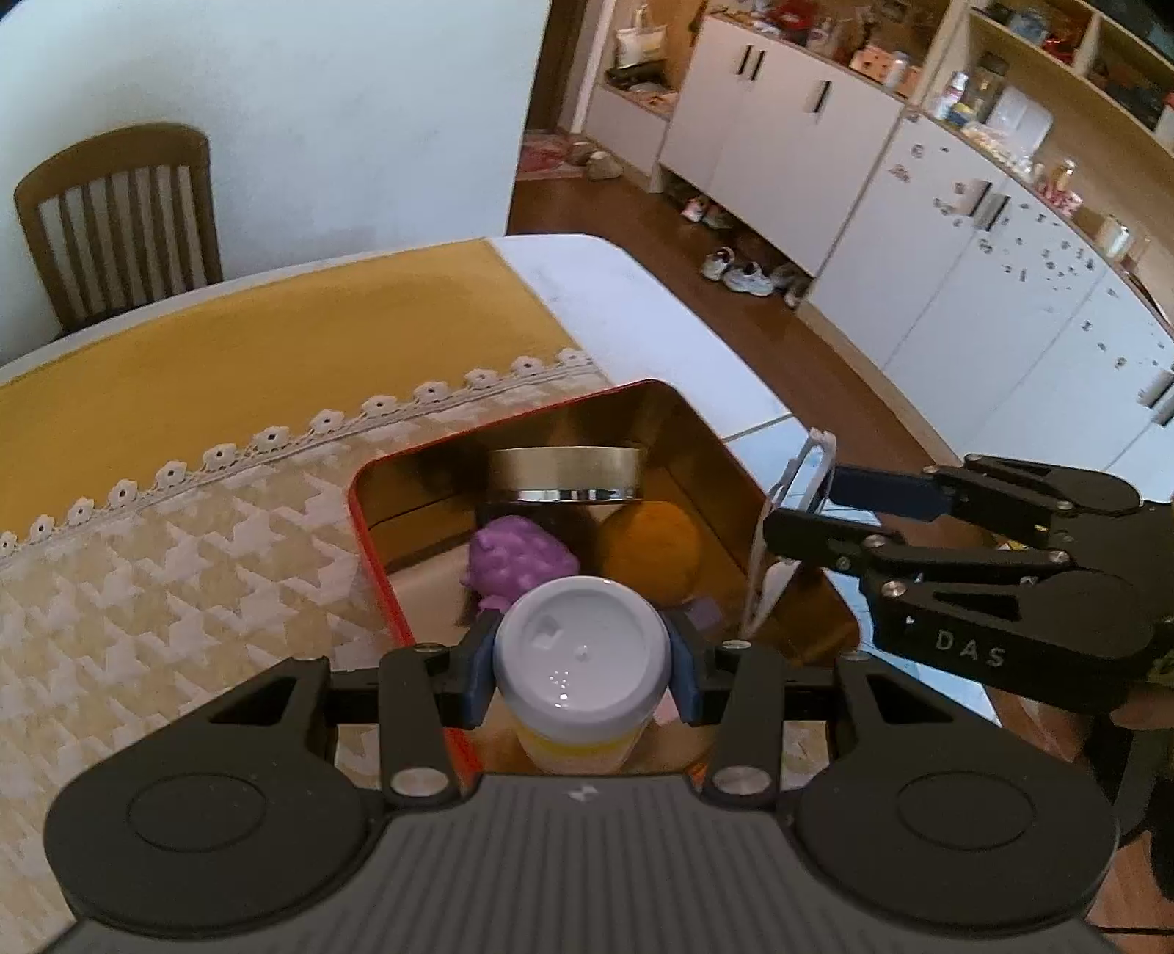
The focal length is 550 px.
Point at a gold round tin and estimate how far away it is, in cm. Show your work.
Pixel: (566, 474)
Edges: (488, 477), (641, 475)
Size in the image = √((641 − 488)² + (477 − 475)²) = 153 px
Physical size ≈ 6.9 cm
Distance from the camera = focal length × physical size ÷ size in the image = 550 × 6.9 ÷ 153 = 24.8 cm
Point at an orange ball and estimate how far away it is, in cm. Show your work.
Pixel: (650, 547)
Edges: (598, 545), (703, 558)
Size in the image = √((703 − 598)² + (558 − 545)²) = 106 px
Physical size ≈ 5.0 cm
Distance from the camera = focal length × physical size ÷ size in the image = 550 × 5.0 ÷ 106 = 25.9 cm
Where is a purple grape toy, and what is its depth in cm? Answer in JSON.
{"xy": [518, 562], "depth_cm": 22.8}
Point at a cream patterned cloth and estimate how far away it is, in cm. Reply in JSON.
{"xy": [184, 558], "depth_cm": 23.7}
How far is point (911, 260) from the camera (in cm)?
147.2
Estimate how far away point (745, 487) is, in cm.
27.6
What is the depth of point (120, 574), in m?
0.219
